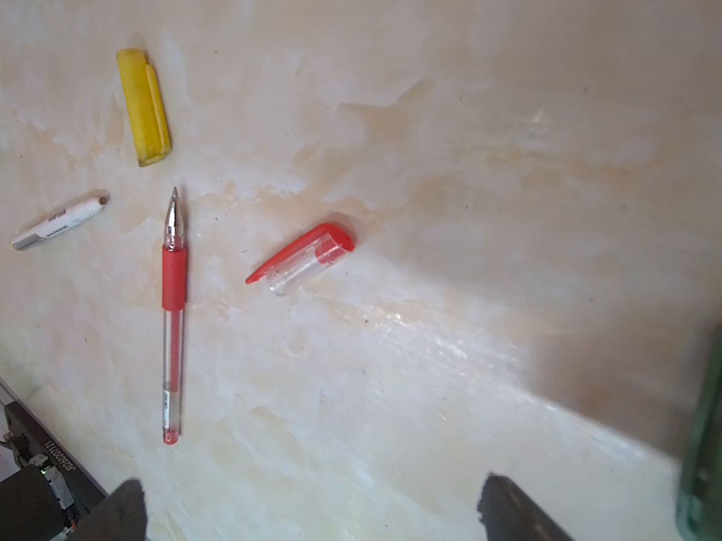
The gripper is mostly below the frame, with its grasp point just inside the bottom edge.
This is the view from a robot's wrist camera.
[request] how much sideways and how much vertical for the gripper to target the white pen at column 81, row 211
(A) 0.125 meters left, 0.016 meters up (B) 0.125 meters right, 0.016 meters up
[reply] (A)
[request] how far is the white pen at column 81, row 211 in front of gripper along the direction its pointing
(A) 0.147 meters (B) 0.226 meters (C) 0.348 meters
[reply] (A)
